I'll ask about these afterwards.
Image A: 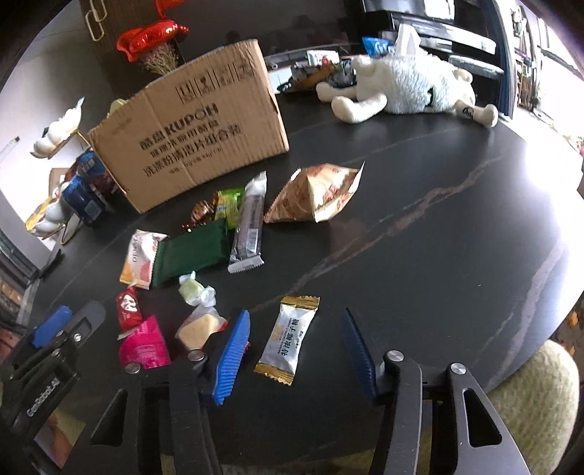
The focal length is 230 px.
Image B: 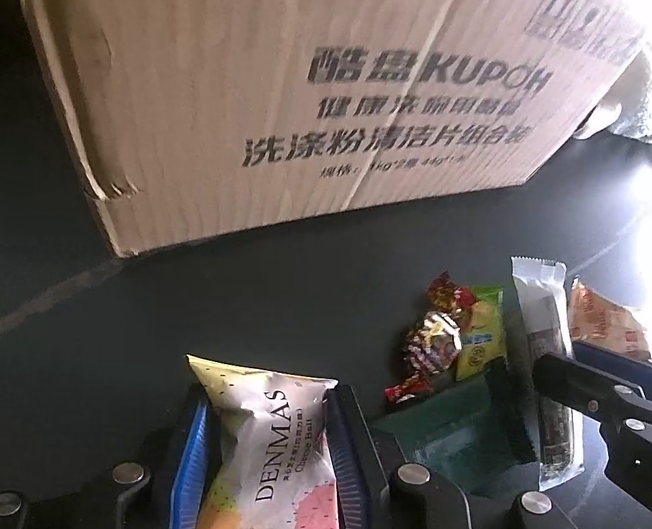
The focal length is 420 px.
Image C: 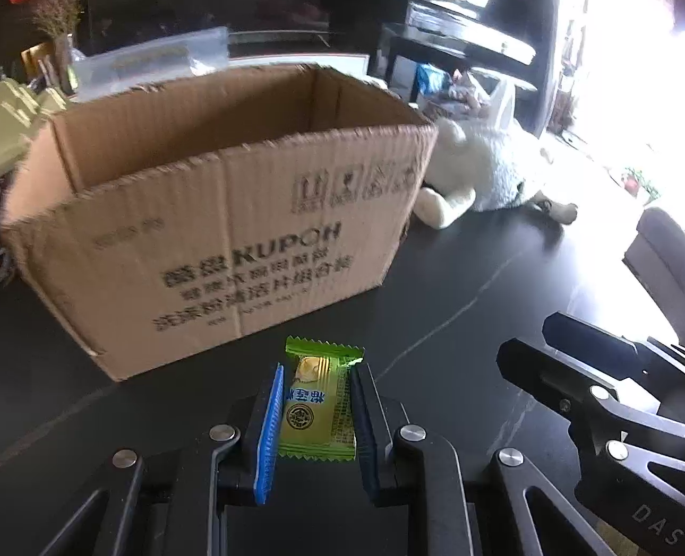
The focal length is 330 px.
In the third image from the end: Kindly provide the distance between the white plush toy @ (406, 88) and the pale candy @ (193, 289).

About 38.6 cm apart.

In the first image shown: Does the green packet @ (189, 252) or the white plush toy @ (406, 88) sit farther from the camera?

The white plush toy is the farther one.

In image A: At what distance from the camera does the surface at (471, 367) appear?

Somewhere near 9.7 cm.

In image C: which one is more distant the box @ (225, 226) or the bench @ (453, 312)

The more distant is the bench.

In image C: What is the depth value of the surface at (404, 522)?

It's roughly 16.0 cm from the lens.

